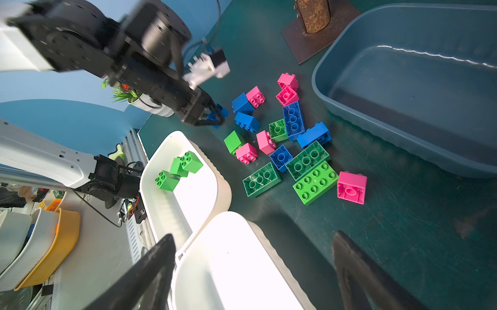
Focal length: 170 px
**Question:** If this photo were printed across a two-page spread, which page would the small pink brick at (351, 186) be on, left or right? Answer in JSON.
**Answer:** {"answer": "right"}

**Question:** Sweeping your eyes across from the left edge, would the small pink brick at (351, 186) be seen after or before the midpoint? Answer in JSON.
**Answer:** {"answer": "after"}

